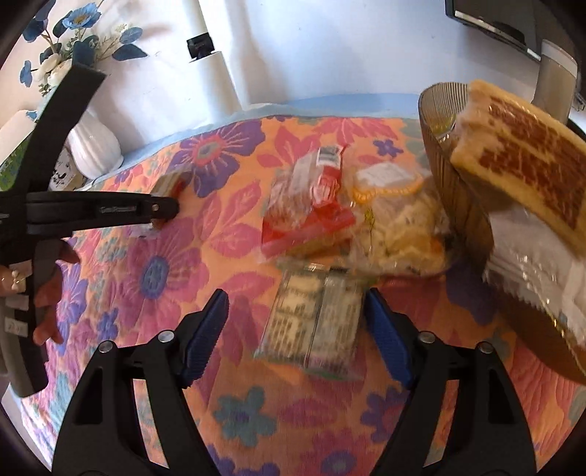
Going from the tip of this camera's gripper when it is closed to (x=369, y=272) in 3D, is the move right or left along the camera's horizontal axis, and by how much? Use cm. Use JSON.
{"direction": "right", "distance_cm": 4.2}

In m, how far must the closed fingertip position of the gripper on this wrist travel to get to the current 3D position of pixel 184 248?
0.100

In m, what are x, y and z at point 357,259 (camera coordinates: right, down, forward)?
(0.037, 0.014, 0.121)

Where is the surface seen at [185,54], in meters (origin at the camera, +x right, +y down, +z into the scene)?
(-0.146, -0.249, 0.212)

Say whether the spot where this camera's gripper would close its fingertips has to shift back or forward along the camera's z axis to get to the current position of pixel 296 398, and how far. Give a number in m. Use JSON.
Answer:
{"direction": "back", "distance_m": 0.027}

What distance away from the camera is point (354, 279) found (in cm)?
11.0

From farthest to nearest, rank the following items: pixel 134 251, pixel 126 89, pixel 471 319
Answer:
1. pixel 126 89
2. pixel 134 251
3. pixel 471 319

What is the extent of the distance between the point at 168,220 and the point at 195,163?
7.6cm

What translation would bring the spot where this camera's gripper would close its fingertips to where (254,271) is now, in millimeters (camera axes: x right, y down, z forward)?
(-25, -12, 18)

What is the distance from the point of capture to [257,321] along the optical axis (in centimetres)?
12.9

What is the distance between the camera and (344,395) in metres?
0.098

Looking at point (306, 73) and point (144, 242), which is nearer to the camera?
point (144, 242)

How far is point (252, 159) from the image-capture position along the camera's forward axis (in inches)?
8.29

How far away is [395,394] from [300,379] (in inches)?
2.12

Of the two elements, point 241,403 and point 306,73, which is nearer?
point 241,403

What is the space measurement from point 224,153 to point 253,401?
22.4 centimetres

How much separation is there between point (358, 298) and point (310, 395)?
62 mm

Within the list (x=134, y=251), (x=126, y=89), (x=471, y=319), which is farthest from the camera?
(x=126, y=89)

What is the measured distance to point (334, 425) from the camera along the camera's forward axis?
0.089 meters

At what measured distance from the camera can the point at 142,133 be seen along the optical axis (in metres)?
0.303

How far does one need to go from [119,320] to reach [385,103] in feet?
1.374

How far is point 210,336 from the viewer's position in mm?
88

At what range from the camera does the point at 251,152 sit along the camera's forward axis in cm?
21.5

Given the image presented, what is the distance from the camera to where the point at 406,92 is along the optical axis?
0.274 m

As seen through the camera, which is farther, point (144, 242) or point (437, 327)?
point (144, 242)

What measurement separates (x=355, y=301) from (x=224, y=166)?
0.178m

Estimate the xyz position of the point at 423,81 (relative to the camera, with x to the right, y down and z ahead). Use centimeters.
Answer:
(21.4, -24.6, 25.4)
